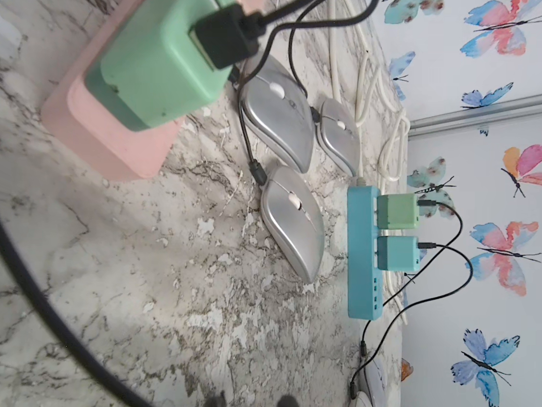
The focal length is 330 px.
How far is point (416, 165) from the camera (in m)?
0.834
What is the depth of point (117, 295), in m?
0.153
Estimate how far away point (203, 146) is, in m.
0.204
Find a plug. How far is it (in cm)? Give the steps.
Location: (228, 32)
Edge pixels: (201, 51), (259, 20)
Span in pixels = sqrt((259 - 201)^2 + (51 - 20)^2) = 66 px
Physical span: about 1.9 cm
Distance from the camera = focal length * physical span / span in pixels = 330 * 1.9 / 66 = 9.5 cm
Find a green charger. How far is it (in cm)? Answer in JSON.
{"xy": [154, 78], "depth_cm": 10.2}
